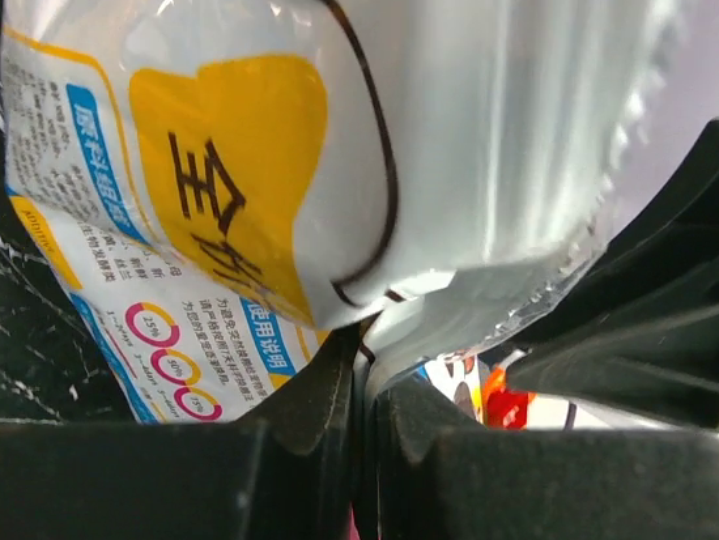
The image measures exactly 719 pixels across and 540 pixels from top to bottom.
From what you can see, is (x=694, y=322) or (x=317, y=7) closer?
(x=317, y=7)

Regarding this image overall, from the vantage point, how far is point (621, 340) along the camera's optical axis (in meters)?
0.186

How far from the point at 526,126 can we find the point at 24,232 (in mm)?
246

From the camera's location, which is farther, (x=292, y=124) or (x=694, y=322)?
(x=694, y=322)

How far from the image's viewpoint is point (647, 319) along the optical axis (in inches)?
6.96

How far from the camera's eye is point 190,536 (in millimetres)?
31

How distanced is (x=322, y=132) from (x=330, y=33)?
2.0 centimetres

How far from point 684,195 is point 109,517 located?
21.2 cm

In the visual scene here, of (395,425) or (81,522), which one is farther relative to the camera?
(395,425)

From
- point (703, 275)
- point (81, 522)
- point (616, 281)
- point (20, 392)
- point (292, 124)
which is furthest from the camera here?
point (20, 392)

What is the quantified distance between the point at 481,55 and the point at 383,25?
0.064 ft

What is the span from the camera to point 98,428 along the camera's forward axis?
34 millimetres

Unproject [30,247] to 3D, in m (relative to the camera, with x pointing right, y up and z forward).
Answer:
(-0.162, 0.011, 0.253)

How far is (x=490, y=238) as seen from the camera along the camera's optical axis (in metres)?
0.112

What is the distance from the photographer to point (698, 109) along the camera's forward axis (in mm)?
497

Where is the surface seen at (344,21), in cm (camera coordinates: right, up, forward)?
(-0.3, 4.9, 10.2)

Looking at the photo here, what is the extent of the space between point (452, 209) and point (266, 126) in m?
0.047

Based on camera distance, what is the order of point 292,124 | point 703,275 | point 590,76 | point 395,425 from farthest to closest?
point 703,275
point 292,124
point 590,76
point 395,425

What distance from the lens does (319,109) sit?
0.111 m

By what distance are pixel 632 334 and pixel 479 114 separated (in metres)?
0.123

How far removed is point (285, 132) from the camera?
11.7 centimetres

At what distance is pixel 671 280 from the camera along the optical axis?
195mm

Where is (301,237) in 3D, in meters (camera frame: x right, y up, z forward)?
(-0.014, 0.008, 0.123)
